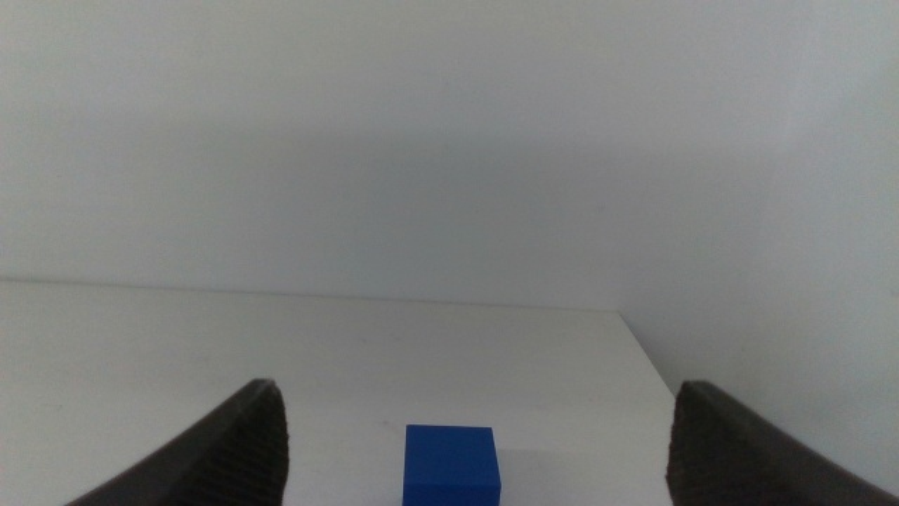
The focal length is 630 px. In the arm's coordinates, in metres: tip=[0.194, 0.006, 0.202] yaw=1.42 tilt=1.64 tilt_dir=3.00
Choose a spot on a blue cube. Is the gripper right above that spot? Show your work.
Blue cube: at (450, 464)
Where the gripper would land: below the image
Error right in the image ≈ 0.005 m
Error up in the image ≈ 0.188 m
Image right, in the arm's axes = (cos(yaw), sin(yaw)) = (cos(1.42), sin(1.42)) = (0.150, 0.989)
Image up, in the arm's axes = (-sin(yaw), cos(yaw)) = (-0.989, 0.150)
Move = error right · image right + error up · image up = 0.005 · (0.150, 0.989) + 0.188 · (-0.989, 0.150) = (-0.185, 0.033) m
New position = tip + move = (0.194, 0.006) + (-0.185, 0.033) = (0.009, 0.039) m
Distance to move = √((-0.185)² + 0.033²) = 0.188 m
Lined up (within 0.02 m)? 0.188 ≥ 0.02, so no
